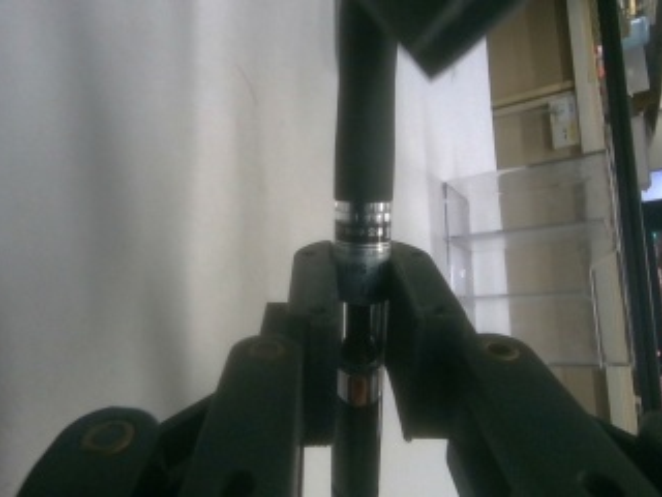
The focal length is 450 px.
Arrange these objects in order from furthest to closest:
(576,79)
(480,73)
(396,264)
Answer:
1. (576,79)
2. (480,73)
3. (396,264)

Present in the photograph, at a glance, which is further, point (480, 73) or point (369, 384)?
point (480, 73)

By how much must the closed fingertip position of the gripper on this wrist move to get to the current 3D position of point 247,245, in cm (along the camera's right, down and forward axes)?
(-3.3, -0.8, 3.7)

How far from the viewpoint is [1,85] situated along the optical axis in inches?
3.60

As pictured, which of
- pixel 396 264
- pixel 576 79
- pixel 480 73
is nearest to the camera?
pixel 396 264

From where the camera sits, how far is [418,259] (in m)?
0.091

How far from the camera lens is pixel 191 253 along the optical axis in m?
0.129

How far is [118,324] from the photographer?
0.355 feet

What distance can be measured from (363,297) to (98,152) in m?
0.074

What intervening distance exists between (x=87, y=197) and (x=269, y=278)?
0.067 m

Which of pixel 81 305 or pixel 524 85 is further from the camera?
pixel 524 85

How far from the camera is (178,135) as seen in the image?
13.0 cm

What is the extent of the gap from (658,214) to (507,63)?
731 mm

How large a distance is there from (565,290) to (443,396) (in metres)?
0.227

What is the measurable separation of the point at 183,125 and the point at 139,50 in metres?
0.022

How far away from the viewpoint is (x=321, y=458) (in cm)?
17.1

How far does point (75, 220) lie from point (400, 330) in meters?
0.077

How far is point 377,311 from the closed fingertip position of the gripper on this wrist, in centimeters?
2.6

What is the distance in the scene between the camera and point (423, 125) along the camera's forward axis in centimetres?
30.3

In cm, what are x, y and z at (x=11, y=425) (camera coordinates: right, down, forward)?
(-6.3, 3.5, 8.7)

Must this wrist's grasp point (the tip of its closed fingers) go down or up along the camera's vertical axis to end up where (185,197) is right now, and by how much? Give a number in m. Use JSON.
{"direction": "up", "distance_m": 0.021}

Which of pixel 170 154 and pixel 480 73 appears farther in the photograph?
pixel 480 73

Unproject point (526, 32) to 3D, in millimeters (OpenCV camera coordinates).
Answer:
(705, -780, 1633)

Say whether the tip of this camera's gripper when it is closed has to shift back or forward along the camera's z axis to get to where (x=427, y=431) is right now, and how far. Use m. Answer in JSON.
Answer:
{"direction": "back", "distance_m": 0.039}

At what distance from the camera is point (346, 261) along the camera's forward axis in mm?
84

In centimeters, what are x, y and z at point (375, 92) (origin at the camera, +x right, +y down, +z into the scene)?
(0.7, -2.6, 7.5)

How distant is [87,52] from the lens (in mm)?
108
